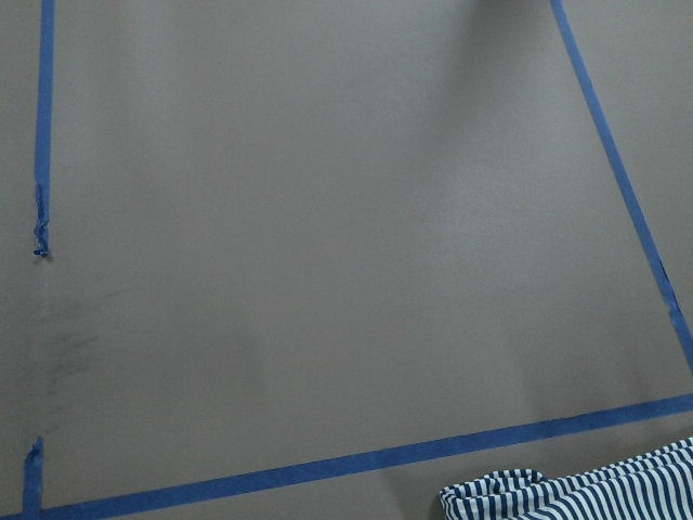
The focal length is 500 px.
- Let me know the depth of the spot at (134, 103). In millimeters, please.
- Its depth is about 352 mm.
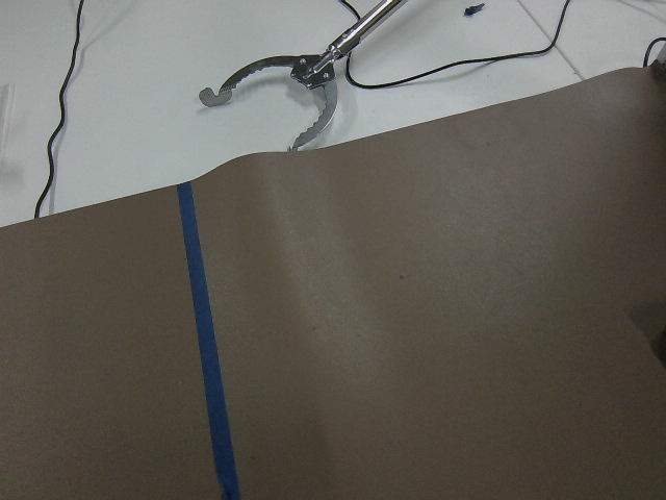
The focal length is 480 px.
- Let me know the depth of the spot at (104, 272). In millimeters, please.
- Its depth is about 309 mm.
